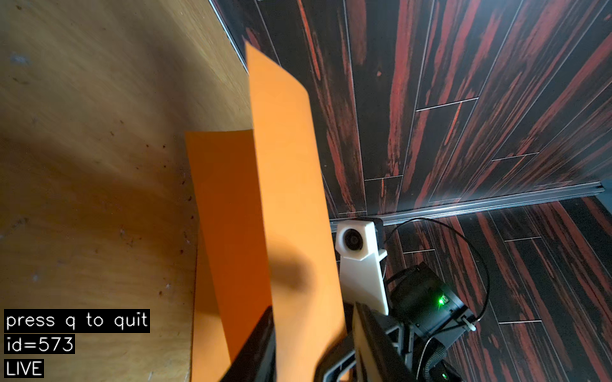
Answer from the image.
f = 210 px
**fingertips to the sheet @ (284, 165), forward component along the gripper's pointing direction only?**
0.032m

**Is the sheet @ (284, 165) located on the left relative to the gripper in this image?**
yes

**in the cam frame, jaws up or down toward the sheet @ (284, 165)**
up

